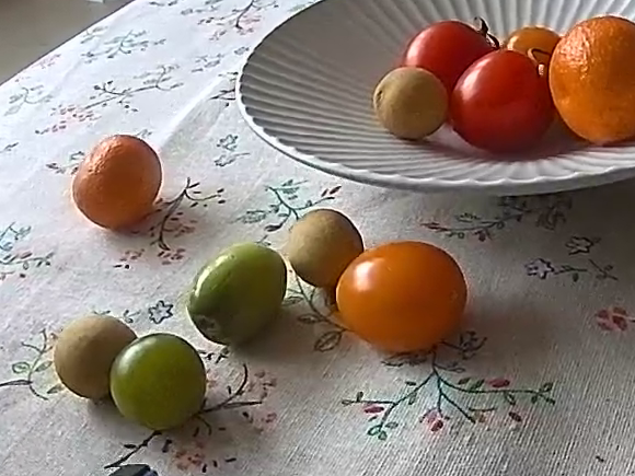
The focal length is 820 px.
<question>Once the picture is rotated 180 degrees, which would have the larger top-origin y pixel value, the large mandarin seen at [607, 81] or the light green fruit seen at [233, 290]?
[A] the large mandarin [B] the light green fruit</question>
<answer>A</answer>
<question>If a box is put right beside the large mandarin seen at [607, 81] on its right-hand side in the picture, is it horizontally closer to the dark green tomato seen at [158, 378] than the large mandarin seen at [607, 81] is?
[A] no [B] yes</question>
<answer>A</answer>
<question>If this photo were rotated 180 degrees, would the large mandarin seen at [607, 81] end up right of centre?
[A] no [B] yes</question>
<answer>A</answer>
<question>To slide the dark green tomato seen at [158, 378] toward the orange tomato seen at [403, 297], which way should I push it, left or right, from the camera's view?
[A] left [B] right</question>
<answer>B</answer>
